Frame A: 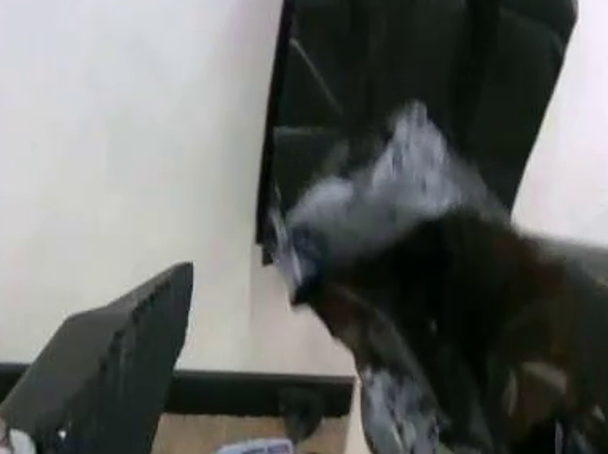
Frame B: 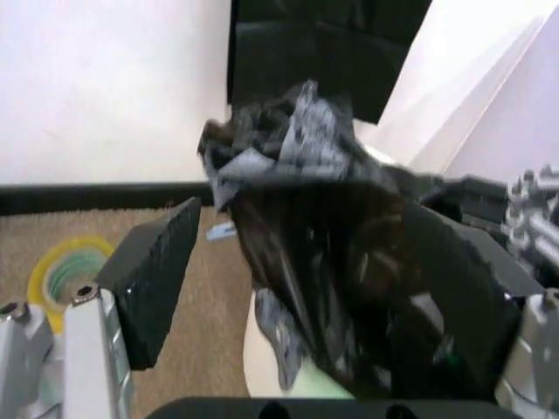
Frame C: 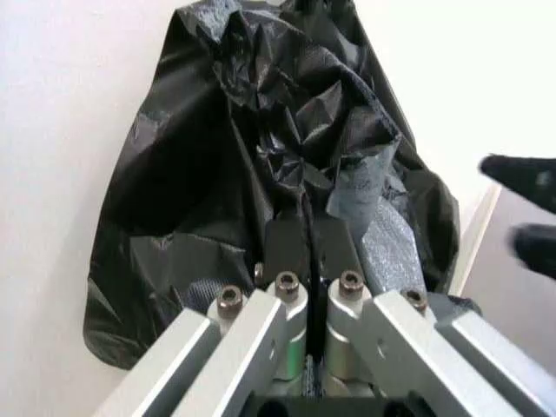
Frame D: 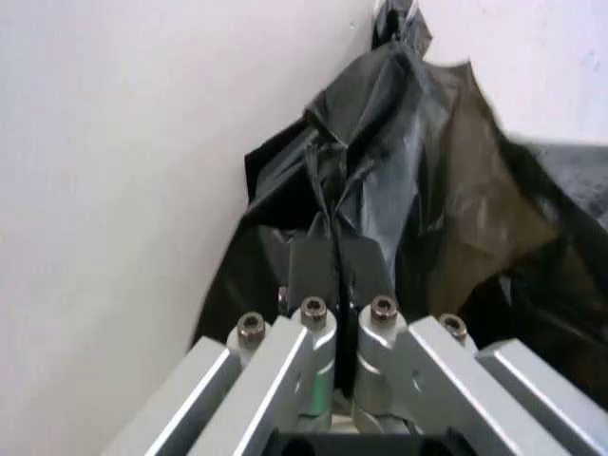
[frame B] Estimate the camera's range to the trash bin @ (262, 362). 37.6 centimeters
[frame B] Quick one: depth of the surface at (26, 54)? 37.2 centimeters
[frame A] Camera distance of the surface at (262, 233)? 55.6 centimeters
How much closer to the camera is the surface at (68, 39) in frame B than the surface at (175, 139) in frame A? 16.3 centimeters
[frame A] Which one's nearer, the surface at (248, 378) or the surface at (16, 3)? The surface at (16, 3)
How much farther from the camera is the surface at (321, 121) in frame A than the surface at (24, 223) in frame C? 28.6 centimeters
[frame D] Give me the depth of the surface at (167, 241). 36.0 centimeters
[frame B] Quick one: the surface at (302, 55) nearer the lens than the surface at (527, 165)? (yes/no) Yes
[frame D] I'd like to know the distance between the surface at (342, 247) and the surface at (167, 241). 30.6 centimeters
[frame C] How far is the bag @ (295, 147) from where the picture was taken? 14.6 centimeters
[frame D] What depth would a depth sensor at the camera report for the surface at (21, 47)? 26.0 centimeters
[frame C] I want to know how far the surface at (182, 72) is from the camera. 16.1 centimeters
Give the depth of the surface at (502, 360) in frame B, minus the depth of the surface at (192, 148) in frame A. -46.4 centimeters
